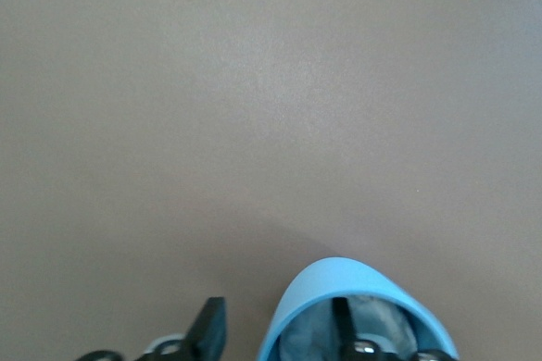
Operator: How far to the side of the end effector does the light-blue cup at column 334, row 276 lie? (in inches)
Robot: 1.1 right
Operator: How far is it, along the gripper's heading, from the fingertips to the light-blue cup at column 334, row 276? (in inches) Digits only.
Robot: 0.4
